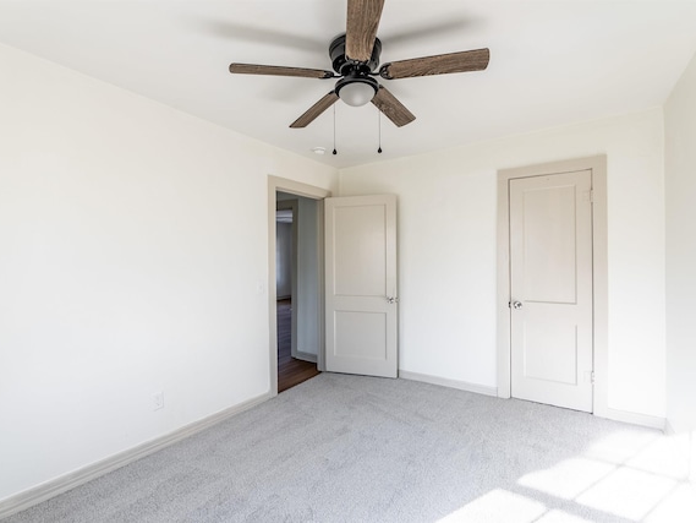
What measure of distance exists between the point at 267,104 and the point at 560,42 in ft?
5.90

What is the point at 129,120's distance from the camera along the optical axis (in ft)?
7.59

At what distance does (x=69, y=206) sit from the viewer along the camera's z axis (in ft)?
6.64

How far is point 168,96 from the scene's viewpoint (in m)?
2.38

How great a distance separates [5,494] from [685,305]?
3983 mm

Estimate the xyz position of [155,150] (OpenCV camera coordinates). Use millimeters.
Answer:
(-1374, -795, 2471)

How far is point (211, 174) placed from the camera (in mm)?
2850

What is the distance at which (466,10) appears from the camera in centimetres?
162

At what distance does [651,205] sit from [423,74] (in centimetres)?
227

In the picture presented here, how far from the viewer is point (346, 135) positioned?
3195mm

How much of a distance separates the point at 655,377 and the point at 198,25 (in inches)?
150

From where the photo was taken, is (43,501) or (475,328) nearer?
(43,501)

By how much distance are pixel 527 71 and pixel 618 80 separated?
2.18 feet

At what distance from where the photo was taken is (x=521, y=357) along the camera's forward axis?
10.9ft

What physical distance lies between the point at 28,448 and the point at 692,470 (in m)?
3.67

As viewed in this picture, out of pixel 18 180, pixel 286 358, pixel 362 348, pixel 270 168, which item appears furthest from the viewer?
pixel 286 358

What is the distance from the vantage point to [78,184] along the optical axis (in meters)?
2.07

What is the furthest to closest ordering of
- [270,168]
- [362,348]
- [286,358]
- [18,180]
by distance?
[286,358]
[362,348]
[270,168]
[18,180]

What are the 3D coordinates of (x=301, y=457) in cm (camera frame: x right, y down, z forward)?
(-31, 130, 235)

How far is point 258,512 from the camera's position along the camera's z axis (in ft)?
6.03

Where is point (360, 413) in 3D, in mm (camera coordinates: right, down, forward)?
(100, 1298, 3034)

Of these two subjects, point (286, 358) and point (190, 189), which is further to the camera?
point (286, 358)
